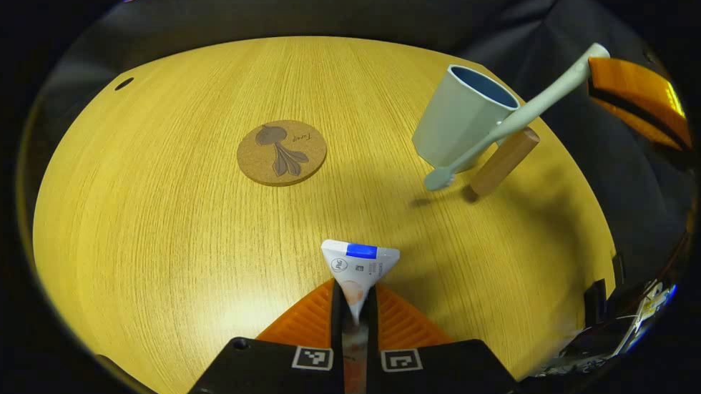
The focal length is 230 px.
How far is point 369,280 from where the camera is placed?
0.129m

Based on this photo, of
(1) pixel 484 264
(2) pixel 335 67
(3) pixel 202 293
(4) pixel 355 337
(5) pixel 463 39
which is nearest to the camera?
(4) pixel 355 337

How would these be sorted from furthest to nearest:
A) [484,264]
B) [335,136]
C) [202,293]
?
[335,136] > [484,264] > [202,293]

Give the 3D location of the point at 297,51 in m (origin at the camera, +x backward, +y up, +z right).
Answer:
(-0.348, 0.315, -0.106)

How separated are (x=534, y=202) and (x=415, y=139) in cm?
18.3

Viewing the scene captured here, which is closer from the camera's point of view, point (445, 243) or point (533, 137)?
point (533, 137)

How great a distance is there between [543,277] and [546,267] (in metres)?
0.015

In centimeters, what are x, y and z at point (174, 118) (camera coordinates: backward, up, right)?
(-20.7, 11.0, -22.1)

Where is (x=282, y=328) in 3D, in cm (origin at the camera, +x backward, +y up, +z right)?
(-8.7, -7.0, -3.2)

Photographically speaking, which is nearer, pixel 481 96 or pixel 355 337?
pixel 355 337

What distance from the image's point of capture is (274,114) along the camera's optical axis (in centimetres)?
23.3

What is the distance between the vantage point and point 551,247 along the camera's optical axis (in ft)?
0.623

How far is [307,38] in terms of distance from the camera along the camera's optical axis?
1.343 ft

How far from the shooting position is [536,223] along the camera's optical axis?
0.673ft

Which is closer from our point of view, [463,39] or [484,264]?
[484,264]

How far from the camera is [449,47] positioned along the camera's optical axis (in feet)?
1.659

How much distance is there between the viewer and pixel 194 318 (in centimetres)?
11.2

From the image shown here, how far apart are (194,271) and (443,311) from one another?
0.188 m

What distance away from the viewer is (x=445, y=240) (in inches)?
7.00

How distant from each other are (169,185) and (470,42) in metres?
0.822

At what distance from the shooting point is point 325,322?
0.311ft

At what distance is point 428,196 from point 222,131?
22.3 centimetres

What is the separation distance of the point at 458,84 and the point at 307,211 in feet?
0.545
